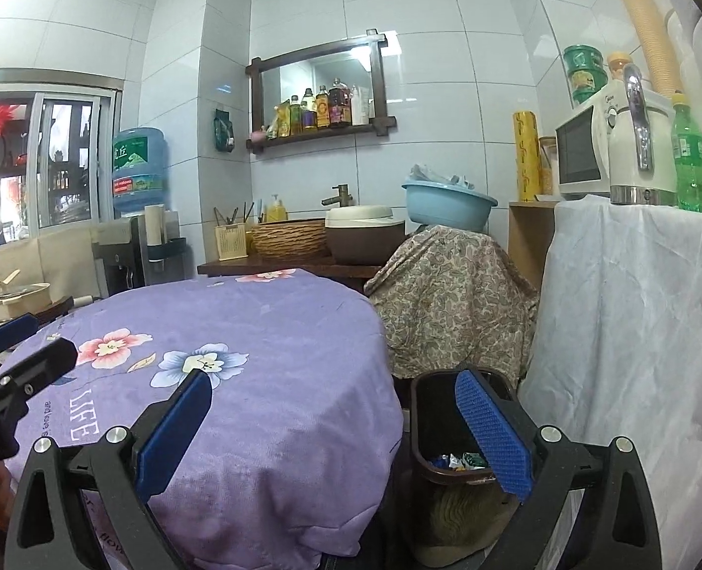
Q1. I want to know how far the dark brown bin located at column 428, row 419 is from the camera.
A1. 0.645 m

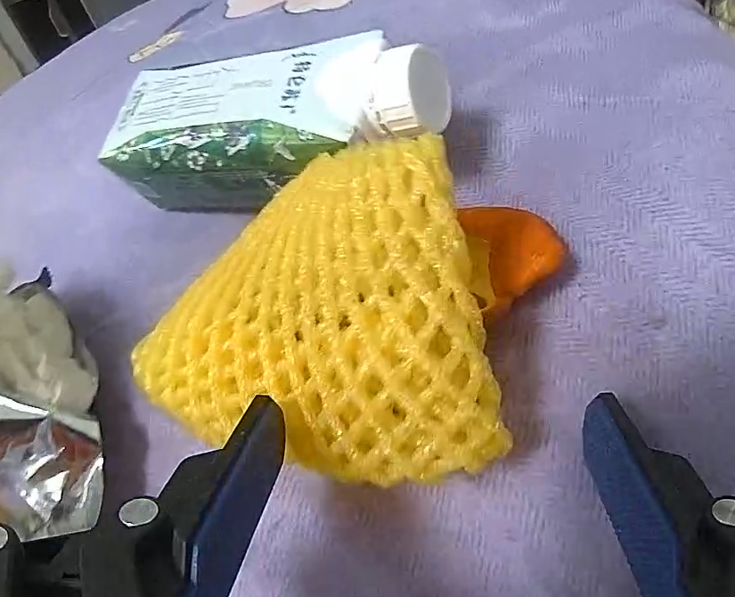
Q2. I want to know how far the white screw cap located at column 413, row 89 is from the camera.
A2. 0.142 m

